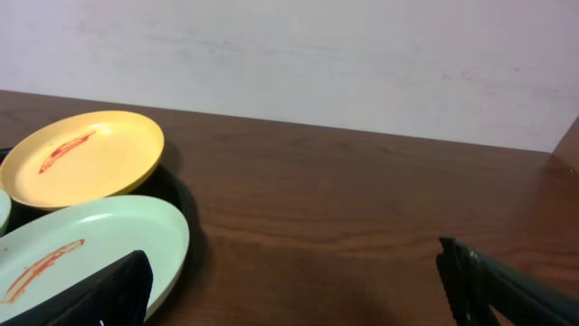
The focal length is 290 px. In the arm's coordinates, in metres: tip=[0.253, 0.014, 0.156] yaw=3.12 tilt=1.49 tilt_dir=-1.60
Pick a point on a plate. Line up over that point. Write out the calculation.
Plate: at (61, 248)
Where the gripper would land: below the image
Gap right in the image ~ -0.201 m
Gap up in the image ~ 0.134 m
Image right, in the arm's axes = (cos(yaw), sin(yaw)) = (cos(3.12), sin(3.12)) = (-1.000, 0.022)
Image up, in the arm's axes = (-sin(yaw), cos(yaw)) = (-0.022, -1.000)
Move = gap right * image right + gap up * image up = -0.201 * (-1.000, 0.022) + 0.134 * (-0.022, -1.000) = (0.198, -0.138) m
Target = tip + move = (0.253, 0.014) + (0.198, -0.138) = (0.451, -0.124) m
Length of the move = sqrt(0.198**2 + (-0.138)**2) = 0.241 m
Lined up before the move (within 0.02 m)? 0.241 >= 0.02, so no
